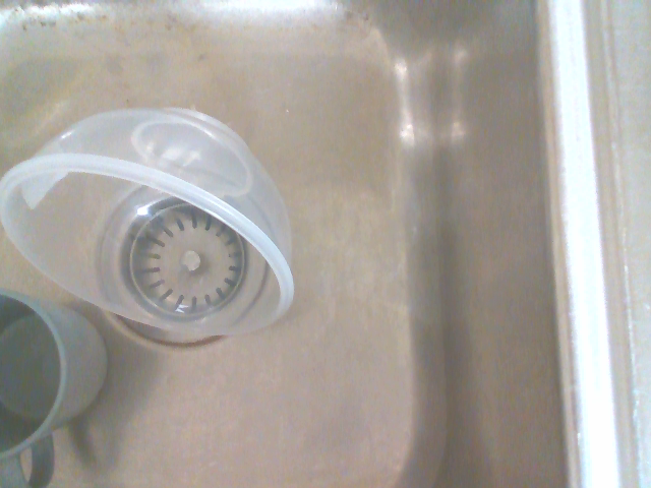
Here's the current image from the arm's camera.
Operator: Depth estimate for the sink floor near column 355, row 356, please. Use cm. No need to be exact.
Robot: About 38cm
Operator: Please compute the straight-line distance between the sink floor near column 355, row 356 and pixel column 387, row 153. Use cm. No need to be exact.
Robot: About 13cm
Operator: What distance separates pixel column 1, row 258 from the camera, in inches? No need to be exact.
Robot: About 15in
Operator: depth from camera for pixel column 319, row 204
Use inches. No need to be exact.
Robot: About 16in
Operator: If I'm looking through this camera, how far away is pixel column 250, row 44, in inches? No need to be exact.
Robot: About 16in
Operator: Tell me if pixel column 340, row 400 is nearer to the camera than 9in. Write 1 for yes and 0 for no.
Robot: 0
